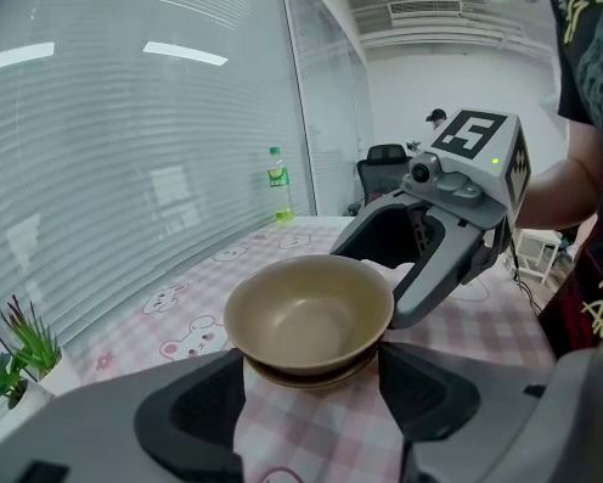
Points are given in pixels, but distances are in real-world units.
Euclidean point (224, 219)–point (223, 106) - 33.0 centimetres
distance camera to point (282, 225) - 58.4 centimetres
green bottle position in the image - (276, 181)
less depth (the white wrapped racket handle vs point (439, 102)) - not in view
